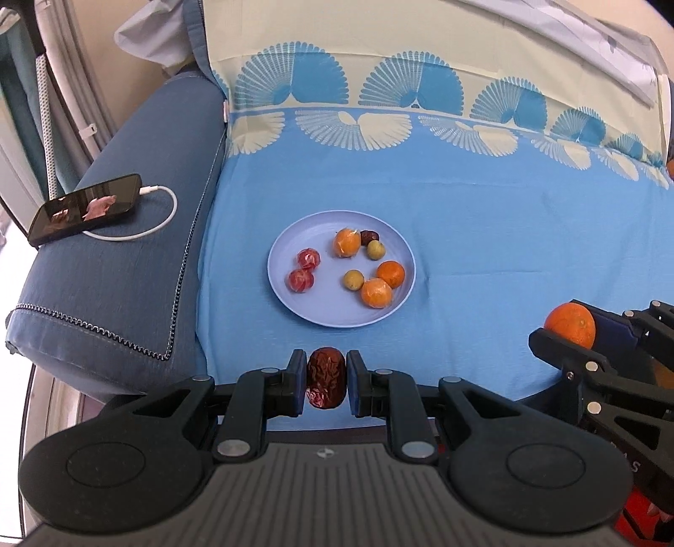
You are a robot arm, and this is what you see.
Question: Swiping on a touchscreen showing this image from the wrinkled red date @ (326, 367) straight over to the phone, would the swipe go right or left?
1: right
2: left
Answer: 2

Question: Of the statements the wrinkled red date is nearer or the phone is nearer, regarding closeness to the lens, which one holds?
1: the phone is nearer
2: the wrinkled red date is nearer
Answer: 2

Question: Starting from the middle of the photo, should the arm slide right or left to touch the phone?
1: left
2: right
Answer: 1

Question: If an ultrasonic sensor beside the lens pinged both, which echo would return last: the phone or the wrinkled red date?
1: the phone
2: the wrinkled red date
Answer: 1

